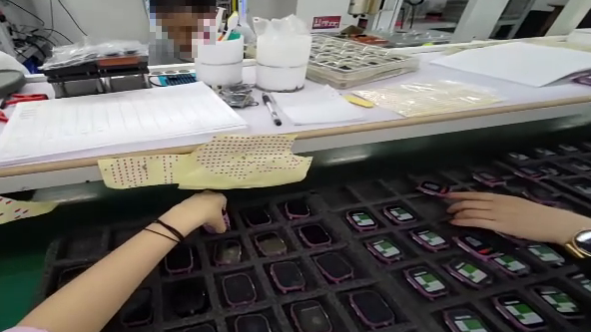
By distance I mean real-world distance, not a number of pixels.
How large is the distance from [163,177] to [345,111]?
0.28 metres

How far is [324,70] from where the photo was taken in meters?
0.59

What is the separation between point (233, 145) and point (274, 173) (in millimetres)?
100

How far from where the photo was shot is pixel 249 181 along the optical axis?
1.484ft

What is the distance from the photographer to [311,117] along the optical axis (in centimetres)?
45.0

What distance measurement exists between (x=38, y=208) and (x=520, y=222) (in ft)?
2.03

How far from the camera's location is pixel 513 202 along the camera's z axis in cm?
50.4

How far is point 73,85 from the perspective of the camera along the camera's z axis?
1.711 ft

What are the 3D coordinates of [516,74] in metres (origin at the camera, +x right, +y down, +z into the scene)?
(0.406, -0.235, 0.686)

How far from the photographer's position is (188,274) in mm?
424

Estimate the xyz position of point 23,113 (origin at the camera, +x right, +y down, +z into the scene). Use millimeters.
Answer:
(-392, -100, 385)

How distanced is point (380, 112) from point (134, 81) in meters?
0.46

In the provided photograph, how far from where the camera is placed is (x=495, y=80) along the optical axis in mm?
647

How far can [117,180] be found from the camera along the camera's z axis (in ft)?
1.17

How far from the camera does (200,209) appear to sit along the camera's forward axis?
402 mm

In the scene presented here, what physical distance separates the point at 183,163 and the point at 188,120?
0.08m

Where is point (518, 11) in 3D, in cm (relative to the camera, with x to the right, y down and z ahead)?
(250.5, -239.9, 411.8)
